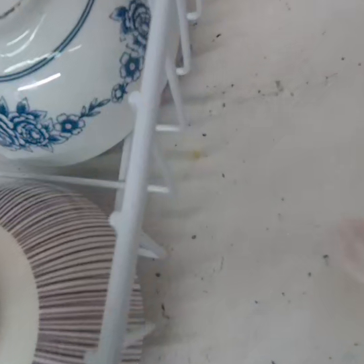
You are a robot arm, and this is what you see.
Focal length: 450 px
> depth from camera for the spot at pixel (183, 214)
Approx. 21.0 cm
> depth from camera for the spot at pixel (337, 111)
Approx. 20.2 cm
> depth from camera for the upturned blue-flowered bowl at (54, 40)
Approx. 16.1 cm
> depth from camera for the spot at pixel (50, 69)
Approx. 16.4 cm
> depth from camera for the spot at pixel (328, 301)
Approx. 18.6 cm
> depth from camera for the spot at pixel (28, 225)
Approx. 15.6 cm
